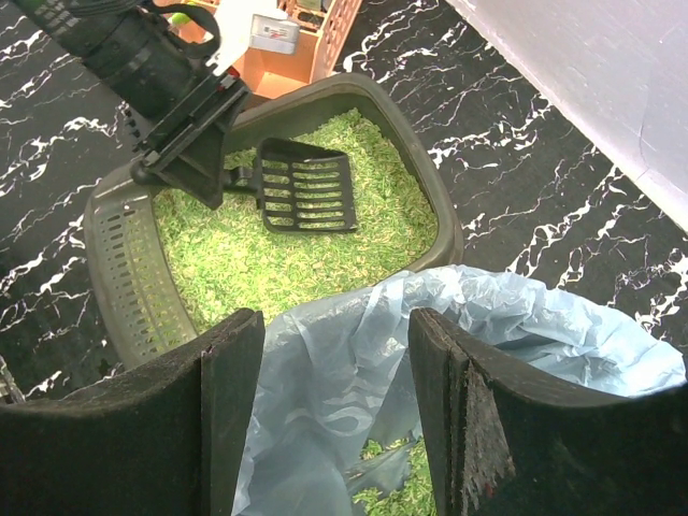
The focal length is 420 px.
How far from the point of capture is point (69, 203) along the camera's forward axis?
50.0 centimetres

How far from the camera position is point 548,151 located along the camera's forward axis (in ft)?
1.712

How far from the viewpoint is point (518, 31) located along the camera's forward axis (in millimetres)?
534

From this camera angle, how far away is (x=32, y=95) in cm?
53.9

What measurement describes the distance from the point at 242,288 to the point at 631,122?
0.485 m

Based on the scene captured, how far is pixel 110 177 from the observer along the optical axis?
0.418 metres

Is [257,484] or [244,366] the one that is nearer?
[244,366]

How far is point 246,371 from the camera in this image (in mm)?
131

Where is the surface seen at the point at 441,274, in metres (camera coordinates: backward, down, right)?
(-0.200, 0.006, 0.045)

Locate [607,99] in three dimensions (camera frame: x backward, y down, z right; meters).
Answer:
(-0.493, -0.192, 0.310)

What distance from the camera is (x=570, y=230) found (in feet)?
1.625

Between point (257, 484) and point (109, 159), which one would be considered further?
point (109, 159)

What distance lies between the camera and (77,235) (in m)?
0.490

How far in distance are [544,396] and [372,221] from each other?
0.417 metres

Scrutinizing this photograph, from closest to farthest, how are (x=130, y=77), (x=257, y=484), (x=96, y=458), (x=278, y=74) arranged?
(x=96, y=458) → (x=257, y=484) → (x=130, y=77) → (x=278, y=74)

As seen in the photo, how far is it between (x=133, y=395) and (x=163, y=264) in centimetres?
36.2

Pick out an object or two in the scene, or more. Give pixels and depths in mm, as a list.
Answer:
- litter box (113, 269): 403 mm
- pale blue bag liner (355, 366): 215 mm

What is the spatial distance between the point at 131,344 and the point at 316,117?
305 millimetres
